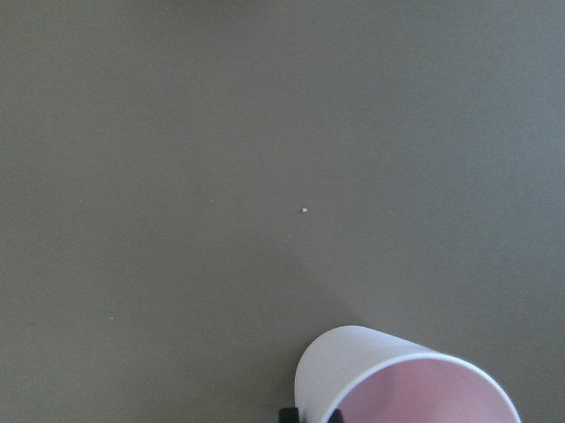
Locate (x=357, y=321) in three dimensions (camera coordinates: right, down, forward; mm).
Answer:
(39, 56, 215)

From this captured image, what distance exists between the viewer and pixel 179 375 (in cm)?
20.4

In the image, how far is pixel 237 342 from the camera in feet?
0.681

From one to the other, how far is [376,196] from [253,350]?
0.335ft

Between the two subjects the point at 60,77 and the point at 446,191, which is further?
the point at 446,191

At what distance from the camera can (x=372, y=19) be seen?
8.69 inches

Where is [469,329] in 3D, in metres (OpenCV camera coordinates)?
(0.101, 0.063, 0.222)

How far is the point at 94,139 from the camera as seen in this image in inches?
7.98

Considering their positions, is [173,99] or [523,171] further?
[523,171]

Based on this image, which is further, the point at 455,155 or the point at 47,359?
the point at 455,155

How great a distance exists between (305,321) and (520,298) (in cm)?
12.0

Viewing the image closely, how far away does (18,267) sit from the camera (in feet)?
0.646

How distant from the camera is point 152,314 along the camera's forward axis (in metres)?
0.203

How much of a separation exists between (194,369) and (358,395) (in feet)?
0.276

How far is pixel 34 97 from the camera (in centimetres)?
20.0

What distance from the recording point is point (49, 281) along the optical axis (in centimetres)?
19.8

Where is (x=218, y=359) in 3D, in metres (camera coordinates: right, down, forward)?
(-0.032, 0.073, 0.206)

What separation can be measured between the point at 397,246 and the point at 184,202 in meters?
0.114

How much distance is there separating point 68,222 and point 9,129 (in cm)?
5.3

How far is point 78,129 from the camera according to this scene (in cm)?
20.2

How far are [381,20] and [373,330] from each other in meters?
0.166
